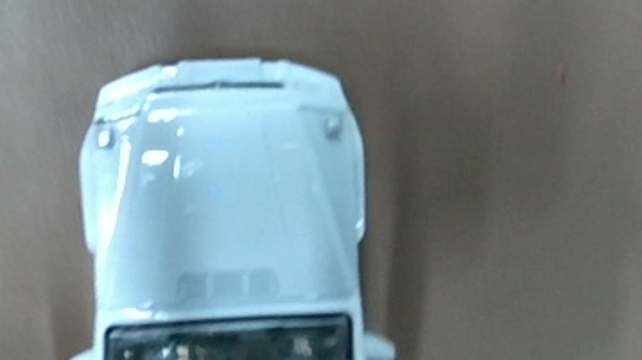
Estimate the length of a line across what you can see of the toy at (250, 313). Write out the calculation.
Physical span ~ 4.7 cm
Opposite edges: (95, 313), (363, 313)
Span in pixels = 363 - 95 = 268 px
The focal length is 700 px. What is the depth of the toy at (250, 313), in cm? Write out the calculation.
Distance from the camera = focal length * physical span / span in pixels = 700 * 4.7 / 268 = 12.3 cm
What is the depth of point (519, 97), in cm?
15.0
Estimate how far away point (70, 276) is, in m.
0.152
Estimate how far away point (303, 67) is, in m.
0.146
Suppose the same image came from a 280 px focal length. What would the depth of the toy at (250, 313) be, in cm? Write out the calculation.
Distance from the camera = focal length * physical span / span in pixels = 280 * 4.7 / 268 = 4.9 cm
